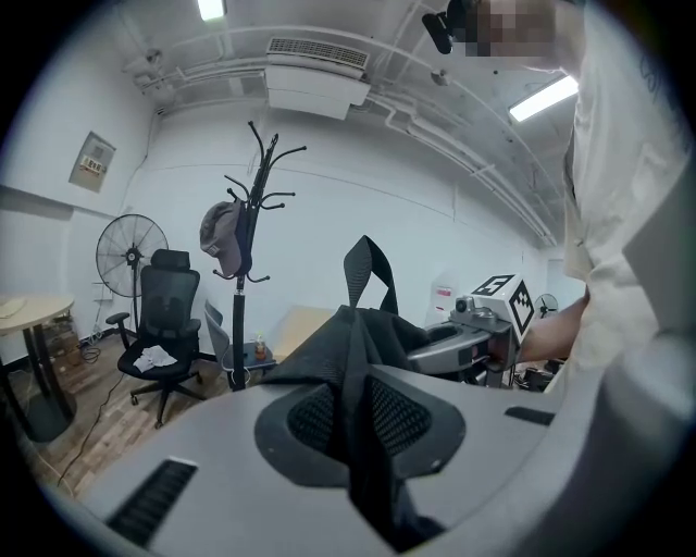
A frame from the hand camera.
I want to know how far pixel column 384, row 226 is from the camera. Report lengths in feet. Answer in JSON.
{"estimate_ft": 5.8}
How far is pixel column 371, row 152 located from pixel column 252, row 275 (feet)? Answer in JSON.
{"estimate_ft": 6.4}
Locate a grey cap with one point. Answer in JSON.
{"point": [221, 237]}
